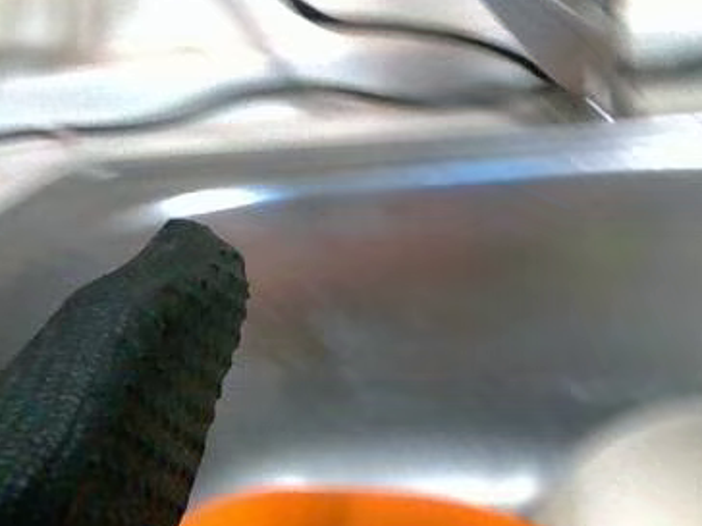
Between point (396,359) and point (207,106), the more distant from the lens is point (207,106).
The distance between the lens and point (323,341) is thirty-seven centimetres.
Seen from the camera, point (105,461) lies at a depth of seven centimetres.
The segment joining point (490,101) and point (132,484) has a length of thirty-four centimetres.
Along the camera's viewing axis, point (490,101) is thirty-eight centimetres out.
